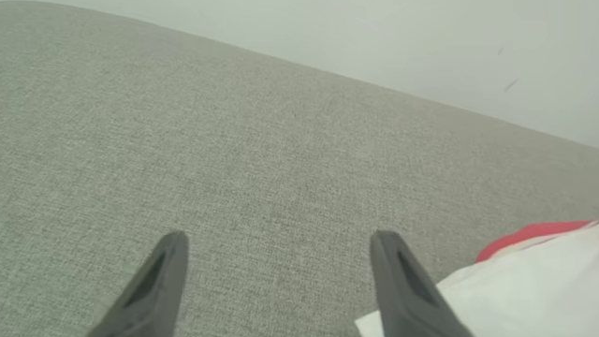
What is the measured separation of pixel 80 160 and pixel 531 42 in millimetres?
551

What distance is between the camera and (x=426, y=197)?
0.280 metres

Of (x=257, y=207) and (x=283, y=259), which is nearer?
(x=283, y=259)

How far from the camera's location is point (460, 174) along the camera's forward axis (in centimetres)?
31.7

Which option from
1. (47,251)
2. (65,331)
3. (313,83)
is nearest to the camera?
(65,331)

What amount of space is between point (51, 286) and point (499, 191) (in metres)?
0.275

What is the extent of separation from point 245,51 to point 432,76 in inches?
11.16

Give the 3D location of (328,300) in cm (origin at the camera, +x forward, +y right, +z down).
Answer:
(19.9, 1.3, 6.0)

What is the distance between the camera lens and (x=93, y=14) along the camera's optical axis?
444 millimetres

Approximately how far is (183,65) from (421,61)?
0.346 m

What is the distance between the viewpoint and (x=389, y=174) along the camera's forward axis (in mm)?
293

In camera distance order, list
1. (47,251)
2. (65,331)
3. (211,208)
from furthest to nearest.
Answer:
(211,208)
(47,251)
(65,331)

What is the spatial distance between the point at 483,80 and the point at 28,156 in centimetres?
54.7

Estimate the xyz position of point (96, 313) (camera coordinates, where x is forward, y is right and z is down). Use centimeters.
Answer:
(17.0, -8.1, 5.8)

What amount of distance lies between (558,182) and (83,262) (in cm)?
33.4

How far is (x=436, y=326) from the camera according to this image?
0.253ft

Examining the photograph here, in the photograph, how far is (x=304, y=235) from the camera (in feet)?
0.749

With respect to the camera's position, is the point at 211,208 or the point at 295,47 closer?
the point at 211,208

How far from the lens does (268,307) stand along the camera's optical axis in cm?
18.9

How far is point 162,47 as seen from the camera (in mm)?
396

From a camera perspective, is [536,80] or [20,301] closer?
[20,301]

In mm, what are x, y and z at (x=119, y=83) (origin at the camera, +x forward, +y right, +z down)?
(316, -125, -59)

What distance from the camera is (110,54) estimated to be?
35.5 cm
